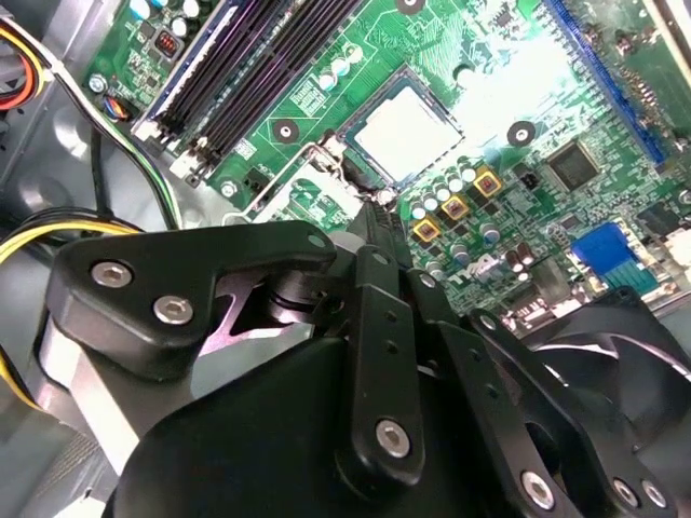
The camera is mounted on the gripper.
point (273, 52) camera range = 173 mm
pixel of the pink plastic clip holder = no pink plastic clip holder in this image
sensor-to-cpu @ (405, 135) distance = 188 mm
